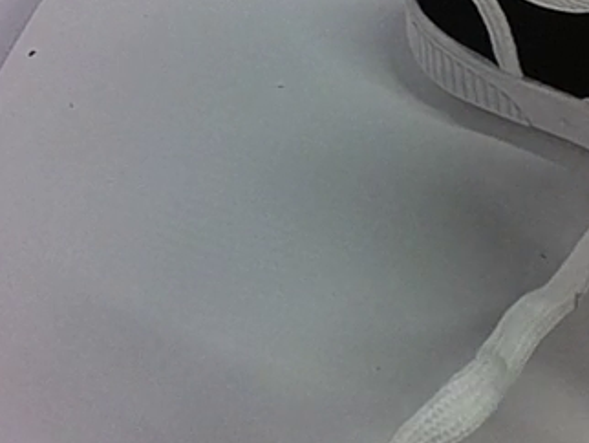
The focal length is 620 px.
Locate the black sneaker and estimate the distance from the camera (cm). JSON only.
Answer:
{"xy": [586, 28], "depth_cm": 17.1}

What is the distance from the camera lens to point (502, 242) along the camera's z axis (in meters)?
0.225

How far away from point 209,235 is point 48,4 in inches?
8.91

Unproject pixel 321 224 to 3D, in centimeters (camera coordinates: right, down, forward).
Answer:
(1.1, 0.1, 25.6)

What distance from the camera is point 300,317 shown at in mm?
247

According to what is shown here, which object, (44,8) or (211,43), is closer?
(211,43)

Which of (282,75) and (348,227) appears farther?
(282,75)

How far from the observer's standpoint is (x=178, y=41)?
0.322 m

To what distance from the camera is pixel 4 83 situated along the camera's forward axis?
0.374m

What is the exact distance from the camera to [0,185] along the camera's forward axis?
343mm

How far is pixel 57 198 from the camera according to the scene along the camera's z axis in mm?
320

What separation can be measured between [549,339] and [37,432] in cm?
23.8

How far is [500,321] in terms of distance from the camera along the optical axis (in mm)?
216

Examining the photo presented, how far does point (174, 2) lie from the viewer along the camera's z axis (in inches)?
13.14

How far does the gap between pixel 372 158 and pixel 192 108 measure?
0.323ft

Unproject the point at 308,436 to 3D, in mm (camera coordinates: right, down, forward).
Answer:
(4, 82, 231)

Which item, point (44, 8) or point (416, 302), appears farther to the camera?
point (44, 8)

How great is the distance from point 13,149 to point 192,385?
190 mm
